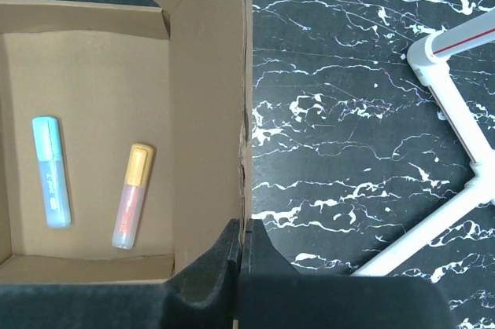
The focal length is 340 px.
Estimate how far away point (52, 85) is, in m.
0.354
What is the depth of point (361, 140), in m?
0.419
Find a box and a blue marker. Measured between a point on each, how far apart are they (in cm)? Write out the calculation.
Box: at (135, 71), depth ≈ 36.3 cm
Blue marker: at (45, 123), depth ≈ 34.8 cm
Difference in the image plane ≈ 10.6 cm
Depth difference = 36.3 − 34.8 = 1.5 cm
Total distance = √(difference in the image plane² + depth difference²) = √(10.6² + 1.5²) = 10.7 cm
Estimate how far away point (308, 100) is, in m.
0.402
